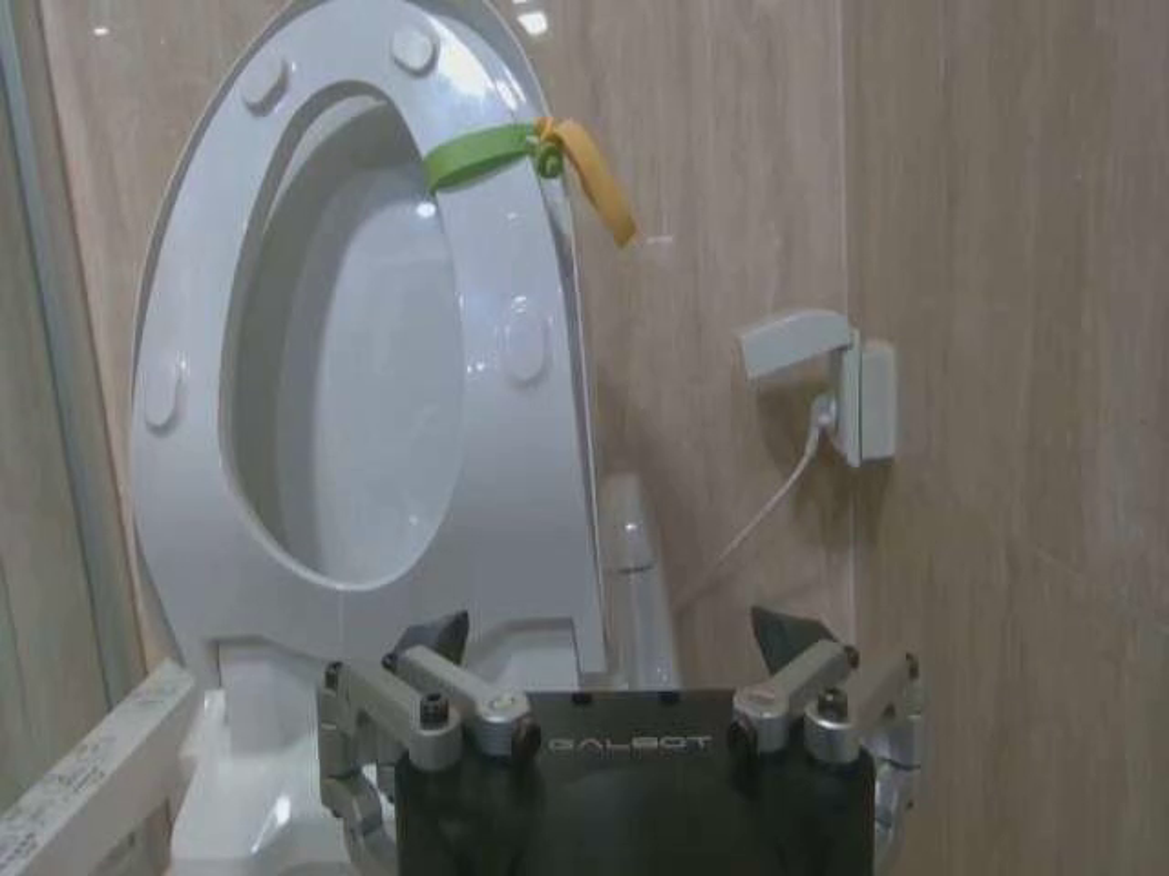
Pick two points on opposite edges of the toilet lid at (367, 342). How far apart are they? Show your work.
True span ≈ 35.7 cm
Edge pixels: (135, 358), (578, 328)
Span in the image = √((578 − 135)² + (358 − 328)²) = 444 px
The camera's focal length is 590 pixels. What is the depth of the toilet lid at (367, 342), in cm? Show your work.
Distance from the camera = focal length × true span ÷ span in the image = 590 × 35.7 ÷ 444 = 47.4 cm
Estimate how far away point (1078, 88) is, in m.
0.335
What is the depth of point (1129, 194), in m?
0.303
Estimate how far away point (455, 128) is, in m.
0.442
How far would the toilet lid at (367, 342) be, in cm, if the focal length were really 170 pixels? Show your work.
Distance from the camera = focal length × true span ÷ span in the image = 170 × 35.7 ÷ 444 = 13.7 cm
